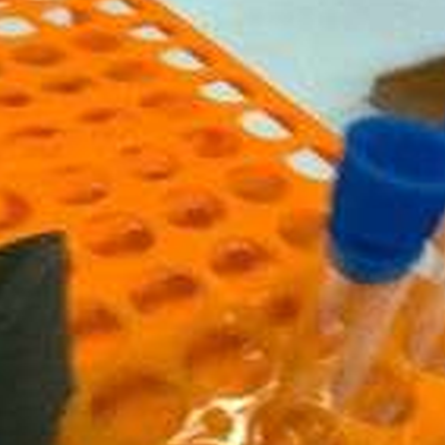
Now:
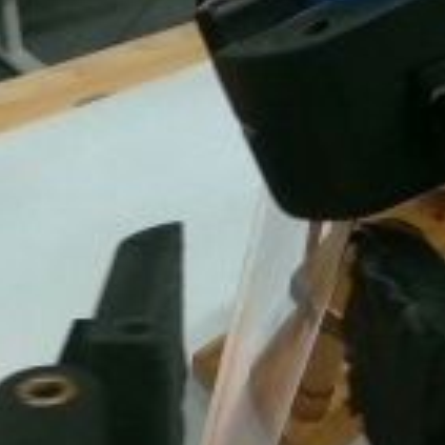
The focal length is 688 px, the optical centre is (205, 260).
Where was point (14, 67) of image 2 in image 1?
out of view
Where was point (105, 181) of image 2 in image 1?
out of view
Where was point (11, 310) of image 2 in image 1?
hidden
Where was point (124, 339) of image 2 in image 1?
on the gripper
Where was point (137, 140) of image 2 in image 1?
out of view
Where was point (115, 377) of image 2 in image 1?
on the gripper
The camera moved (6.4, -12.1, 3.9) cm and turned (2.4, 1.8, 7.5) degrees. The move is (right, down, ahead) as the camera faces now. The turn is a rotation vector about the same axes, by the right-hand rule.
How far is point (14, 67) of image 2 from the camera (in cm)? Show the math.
Match in image 1: out of view, so can't triangulate
Depth by eye ≈ 184.2 cm
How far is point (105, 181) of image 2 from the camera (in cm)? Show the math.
Match in image 1: out of view, so can't triangulate
Depth by eye ≈ 40.1 cm
